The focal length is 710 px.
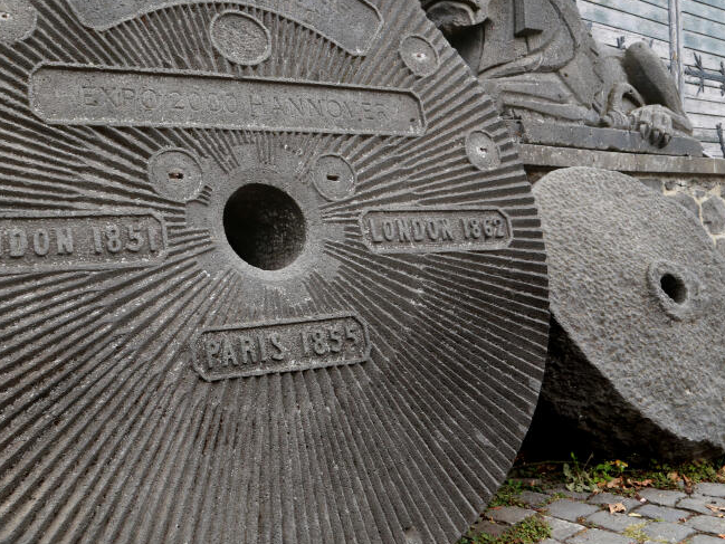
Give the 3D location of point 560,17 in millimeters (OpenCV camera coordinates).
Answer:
(1088, -1411, 4004)

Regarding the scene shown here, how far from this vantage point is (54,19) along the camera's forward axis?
1.65m

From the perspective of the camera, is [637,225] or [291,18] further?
[637,225]

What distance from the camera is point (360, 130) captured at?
6.65 feet

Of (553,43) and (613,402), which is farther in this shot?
(553,43)

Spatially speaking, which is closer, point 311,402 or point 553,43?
point 311,402

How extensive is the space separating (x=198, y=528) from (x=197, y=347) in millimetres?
395

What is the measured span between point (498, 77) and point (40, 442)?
9.98 feet

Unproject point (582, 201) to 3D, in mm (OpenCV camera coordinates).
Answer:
(835, -270, 2773)

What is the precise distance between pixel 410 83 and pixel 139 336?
3.75 feet

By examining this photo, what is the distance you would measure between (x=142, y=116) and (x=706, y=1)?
6701 mm

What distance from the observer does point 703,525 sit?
87.9 inches

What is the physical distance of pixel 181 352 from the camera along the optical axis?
1.60 m

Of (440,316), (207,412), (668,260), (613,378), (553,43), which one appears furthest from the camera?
(553,43)

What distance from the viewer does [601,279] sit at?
256cm

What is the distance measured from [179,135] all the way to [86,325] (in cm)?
54

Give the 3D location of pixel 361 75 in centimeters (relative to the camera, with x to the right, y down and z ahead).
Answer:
(-1, -58, 208)

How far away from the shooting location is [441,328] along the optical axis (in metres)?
1.96

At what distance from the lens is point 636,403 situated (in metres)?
2.38

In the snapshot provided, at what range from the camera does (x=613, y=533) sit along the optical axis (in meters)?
2.18

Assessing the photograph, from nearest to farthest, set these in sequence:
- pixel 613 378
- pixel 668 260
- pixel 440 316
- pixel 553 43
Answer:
1. pixel 440 316
2. pixel 613 378
3. pixel 668 260
4. pixel 553 43

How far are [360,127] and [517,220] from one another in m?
0.59

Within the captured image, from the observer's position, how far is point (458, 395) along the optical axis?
193 centimetres
